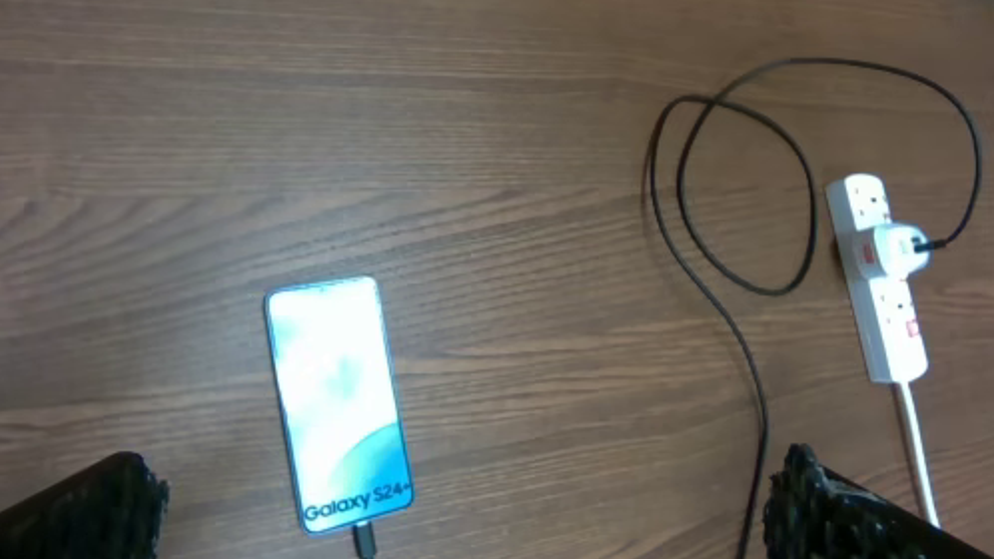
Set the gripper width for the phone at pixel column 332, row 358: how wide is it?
7.5 cm
